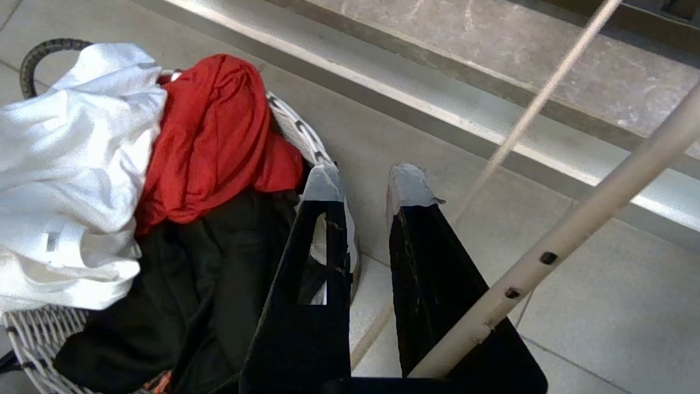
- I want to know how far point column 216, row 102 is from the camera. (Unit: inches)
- ~15.0 in
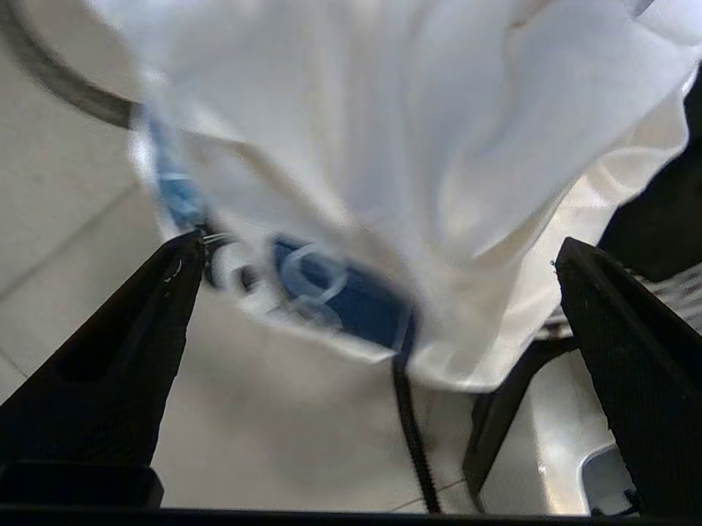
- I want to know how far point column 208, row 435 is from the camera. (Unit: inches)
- ~27.5 in
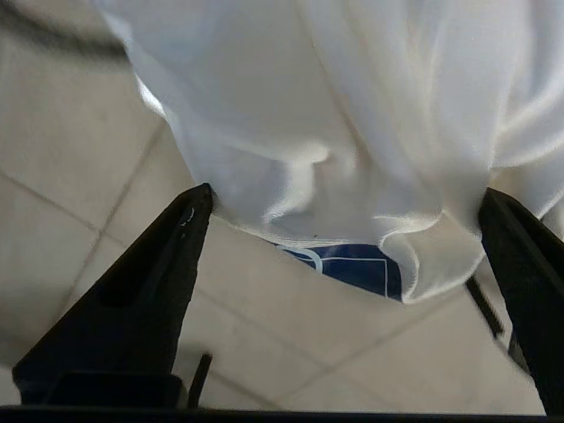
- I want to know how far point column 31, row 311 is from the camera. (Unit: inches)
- ~36.8 in
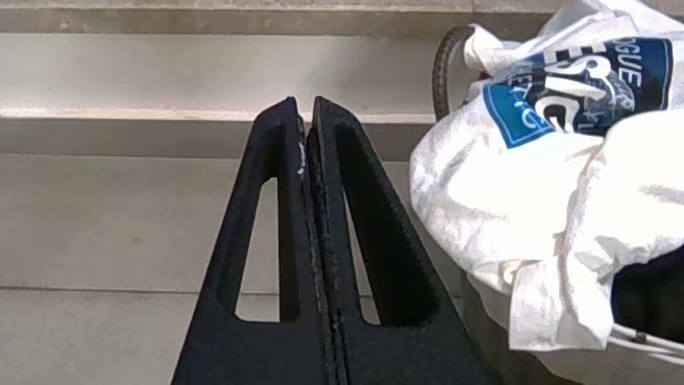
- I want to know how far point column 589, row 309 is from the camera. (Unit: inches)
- ~19.4 in
